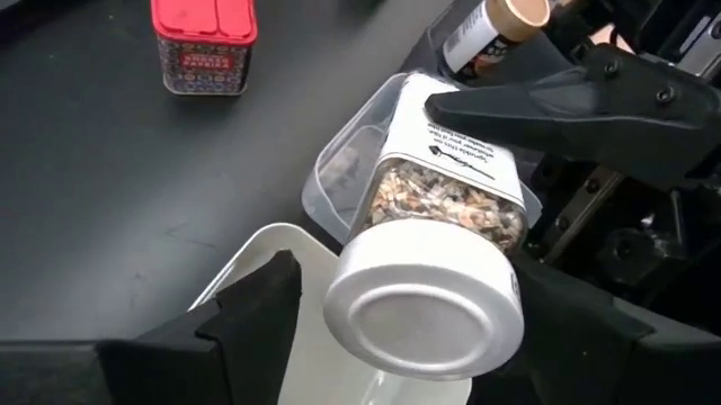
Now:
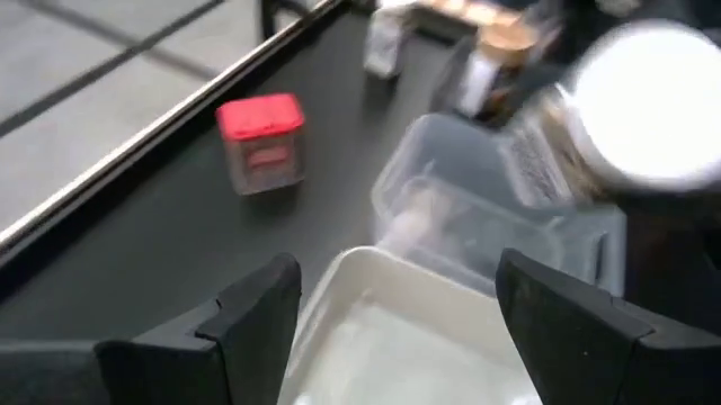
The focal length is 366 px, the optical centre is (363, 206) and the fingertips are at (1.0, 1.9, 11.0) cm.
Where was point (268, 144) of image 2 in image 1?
[209, 50]
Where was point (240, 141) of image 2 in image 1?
[173, 40]
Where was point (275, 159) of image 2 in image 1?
[215, 66]
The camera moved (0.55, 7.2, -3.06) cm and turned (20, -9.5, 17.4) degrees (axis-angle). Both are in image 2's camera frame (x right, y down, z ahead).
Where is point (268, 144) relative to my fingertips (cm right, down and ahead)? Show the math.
Same point in image 1: (209, 50)
Lens distortion: small
Without the rotation = (209, 50) rotated by (-20, 9.5, -17.4) degrees = (266, 227)
Disparity in y = 227 - 144 = 83 px
Pixels from centre = 227 - 206 = 21 px
Depth = (focal length · move down - pixels from centre · move ahead) / disparity = (366 · 7.2 - 21 · (-3.06)) / 83 = (2635.2 - (-64.26)) / 83 = 2699.46 / 83 = 32.5 cm
Right of the camera = (x - centre x) · depth / focal length = (268 - 363) · 32.5 / 366 = -8.4 cm
Down from the camera = (y - centre y) · depth / focal length = (144 - 206) · 32.5 / 366 = -5.5 cm
From the fingertips = (right, down, depth) - fingertips = (-8.4, -5.5, 32.5) - (1.0, 1.9, 11.0) = (-9.4, -7.4, 21.5) cm
Between the fingers? no
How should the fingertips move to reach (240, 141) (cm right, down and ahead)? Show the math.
Same point in image 1: (173, 40)
Lens distortion: small
Without the rotation = (173, 40) rotated by (-20, 9.5, -17.4) degrees = (236, 229)
Disparity in y = 229 - 141 = 88 px
Pixels from centre = 229 - 206 = 23 px
Depth = (focal length · move down - pixels from centre · move ahead) / disparity = (366 · 7.2 - 23 · (-3.06)) / 88 = (2635.2 - (-70.38)) / 88 = 2705.58 / 88 = 30.7 cm
Right of the camera = (x - centre x) · depth / focal length = (240 - 363) · 30.7 / 366 = -10.3 cm
Down from the camera = (y - centre y) · depth / focal length = (141 - 206) · 30.7 / 366 = -5.5 cm
From the fingertips = (right, down, depth) - fingertips = (-10.3, -5.5, 30.7) - (1.0, 1.9, 11.0) = (-11.3, -7.4, 19.7) cm
Between the fingers? no
